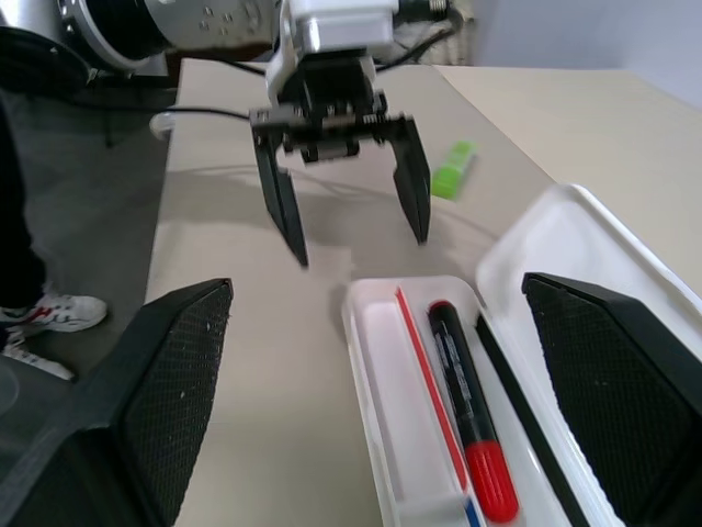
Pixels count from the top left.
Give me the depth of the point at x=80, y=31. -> 10.6 inches
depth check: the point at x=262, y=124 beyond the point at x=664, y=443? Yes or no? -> Yes
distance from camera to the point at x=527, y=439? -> 9.5 inches
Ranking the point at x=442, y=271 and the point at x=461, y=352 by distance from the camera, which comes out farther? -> The point at x=442, y=271
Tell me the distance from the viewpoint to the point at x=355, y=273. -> 13.3 inches
